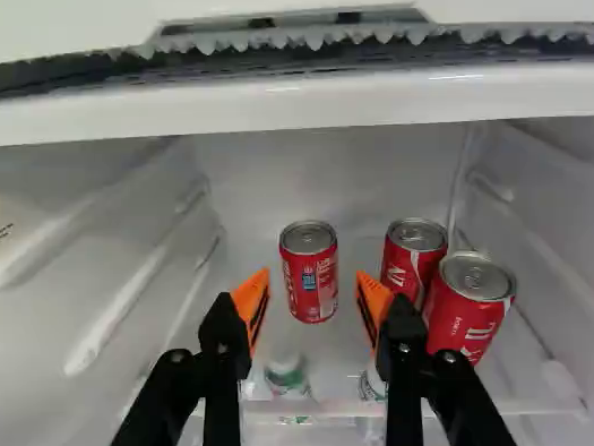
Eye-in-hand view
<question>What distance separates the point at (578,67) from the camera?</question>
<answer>8.1 centimetres</answer>
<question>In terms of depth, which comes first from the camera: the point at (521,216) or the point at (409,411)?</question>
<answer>the point at (409,411)</answer>
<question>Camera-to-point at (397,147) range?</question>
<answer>36.7 centimetres</answer>
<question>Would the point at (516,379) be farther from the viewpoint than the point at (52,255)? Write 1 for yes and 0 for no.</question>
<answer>1</answer>
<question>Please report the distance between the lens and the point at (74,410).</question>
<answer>19.3 centimetres</answer>
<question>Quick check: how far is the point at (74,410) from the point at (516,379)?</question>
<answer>40.0 centimetres</answer>
